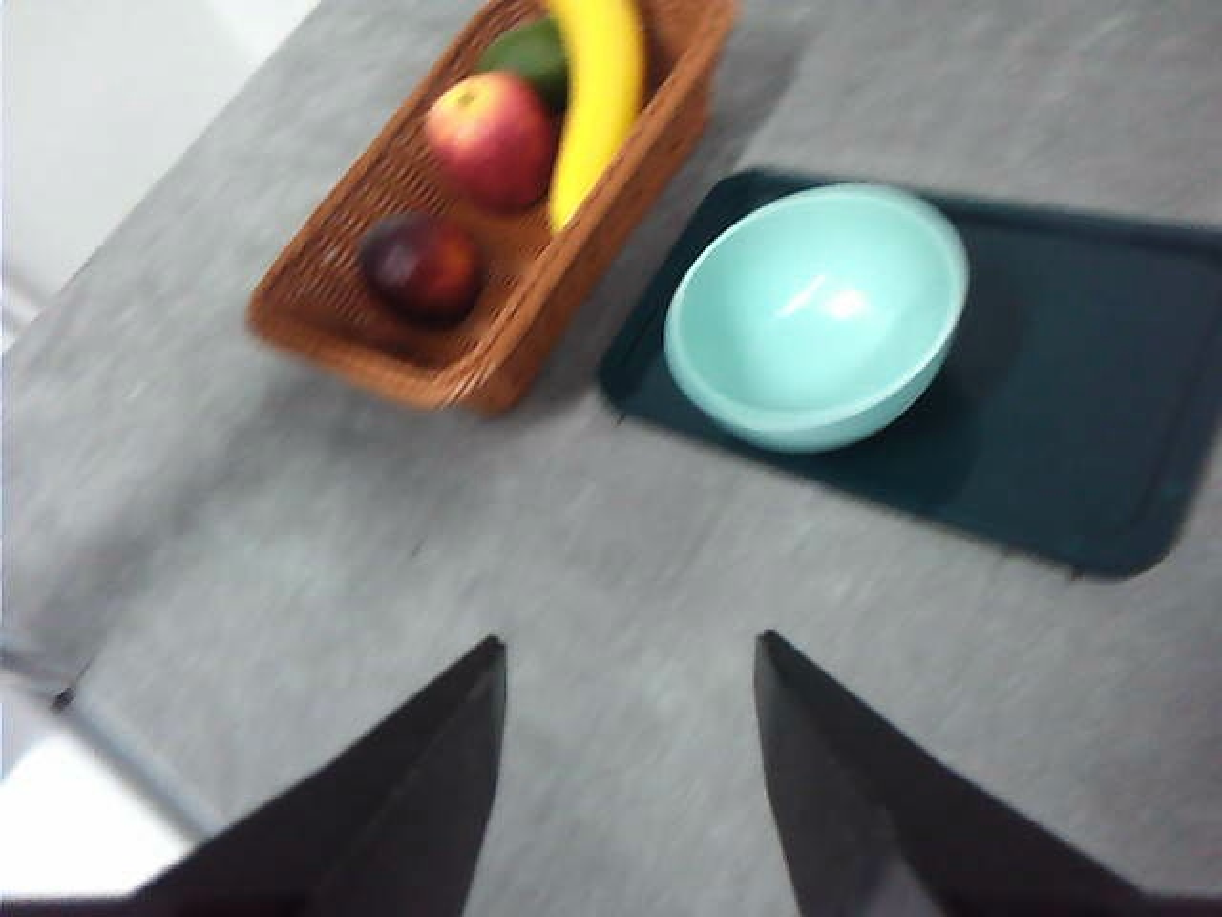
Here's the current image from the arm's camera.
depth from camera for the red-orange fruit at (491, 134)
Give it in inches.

It's about 19.1 in away.

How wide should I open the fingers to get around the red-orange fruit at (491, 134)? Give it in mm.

Roughly 73 mm.

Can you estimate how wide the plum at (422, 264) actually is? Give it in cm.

6.8 cm

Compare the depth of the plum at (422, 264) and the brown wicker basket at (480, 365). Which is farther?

The plum is more distant.

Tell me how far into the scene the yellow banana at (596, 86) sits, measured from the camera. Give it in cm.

The yellow banana at (596, 86) sits about 47.6 cm away.

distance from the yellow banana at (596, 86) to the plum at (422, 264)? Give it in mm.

The distance is about 137 mm.

